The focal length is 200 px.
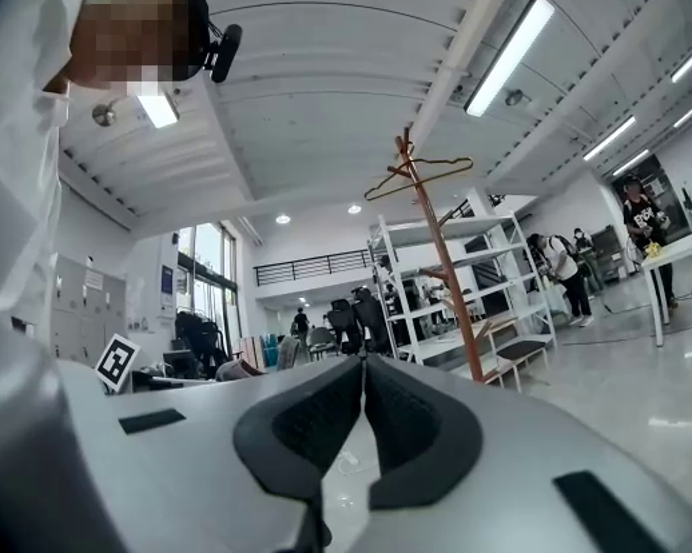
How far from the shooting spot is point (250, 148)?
1.808 meters

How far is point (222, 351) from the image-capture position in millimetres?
2975

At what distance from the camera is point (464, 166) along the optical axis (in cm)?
259.9

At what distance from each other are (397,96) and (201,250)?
559.2 cm

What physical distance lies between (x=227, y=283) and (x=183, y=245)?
2.203m

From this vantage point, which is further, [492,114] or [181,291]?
[181,291]

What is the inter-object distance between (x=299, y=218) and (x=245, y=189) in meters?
4.910

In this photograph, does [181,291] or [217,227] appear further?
[217,227]

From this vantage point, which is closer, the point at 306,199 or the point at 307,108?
the point at 307,108

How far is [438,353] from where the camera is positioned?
166.1cm

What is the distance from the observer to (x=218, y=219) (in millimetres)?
2480

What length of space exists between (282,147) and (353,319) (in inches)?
96.57

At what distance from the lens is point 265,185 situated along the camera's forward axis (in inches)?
95.00

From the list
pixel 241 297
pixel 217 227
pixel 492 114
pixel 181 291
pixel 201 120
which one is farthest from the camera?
pixel 241 297

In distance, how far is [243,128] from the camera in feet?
5.072

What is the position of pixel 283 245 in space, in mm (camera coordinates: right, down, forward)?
(-2218, -1090, 7051)

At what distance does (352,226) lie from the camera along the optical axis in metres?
7.094

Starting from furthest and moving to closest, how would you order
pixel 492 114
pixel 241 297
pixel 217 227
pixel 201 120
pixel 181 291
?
pixel 241 297, pixel 217 227, pixel 181 291, pixel 492 114, pixel 201 120

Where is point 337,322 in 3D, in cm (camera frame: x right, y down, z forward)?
(-14.3, 73.6, 322.2)

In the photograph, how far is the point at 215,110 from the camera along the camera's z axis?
1.168 m

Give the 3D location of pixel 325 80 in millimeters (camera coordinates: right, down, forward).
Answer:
(-212, -1590, 1234)

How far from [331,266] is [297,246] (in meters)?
1.432

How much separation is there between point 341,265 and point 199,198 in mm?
4954
